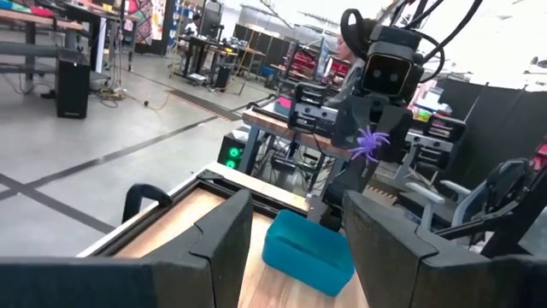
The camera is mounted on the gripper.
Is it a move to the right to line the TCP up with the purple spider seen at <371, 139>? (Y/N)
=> Y
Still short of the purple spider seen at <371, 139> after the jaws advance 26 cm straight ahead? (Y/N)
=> N
